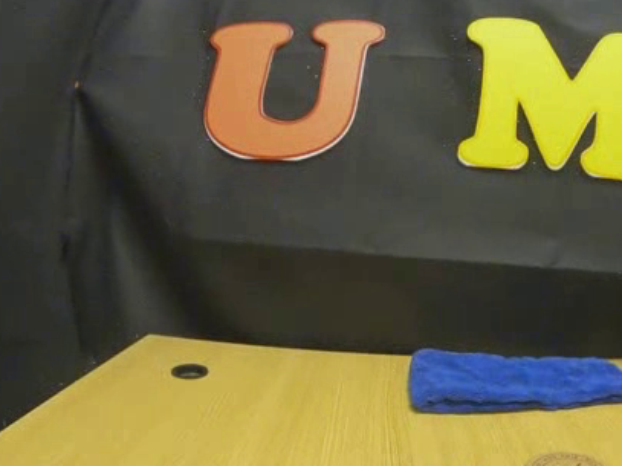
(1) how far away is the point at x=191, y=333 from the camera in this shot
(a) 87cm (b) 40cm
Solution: a
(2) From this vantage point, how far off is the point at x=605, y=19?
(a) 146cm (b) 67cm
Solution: b
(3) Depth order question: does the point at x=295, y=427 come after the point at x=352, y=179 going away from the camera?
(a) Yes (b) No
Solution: b
